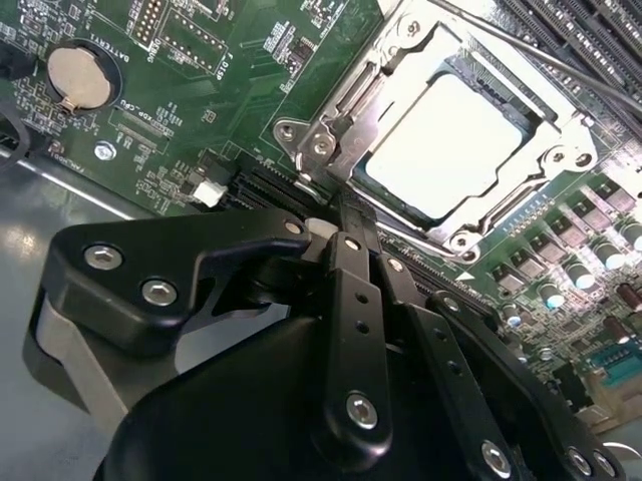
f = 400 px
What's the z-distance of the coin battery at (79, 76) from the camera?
About 13.0 cm
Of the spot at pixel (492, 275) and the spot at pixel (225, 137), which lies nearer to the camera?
The spot at pixel (225, 137)
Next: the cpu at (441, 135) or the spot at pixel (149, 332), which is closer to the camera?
The spot at pixel (149, 332)
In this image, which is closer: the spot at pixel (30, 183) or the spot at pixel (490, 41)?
The spot at pixel (490, 41)
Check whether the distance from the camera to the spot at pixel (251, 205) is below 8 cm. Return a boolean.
False
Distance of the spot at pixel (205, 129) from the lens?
About 14.6 cm
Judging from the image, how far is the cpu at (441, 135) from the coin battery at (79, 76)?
About 12.2 cm
